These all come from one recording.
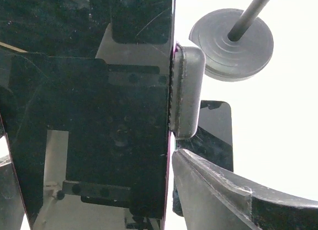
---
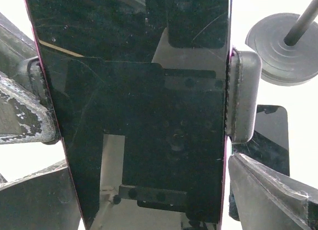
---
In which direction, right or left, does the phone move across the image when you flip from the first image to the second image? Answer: right
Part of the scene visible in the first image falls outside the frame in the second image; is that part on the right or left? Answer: right
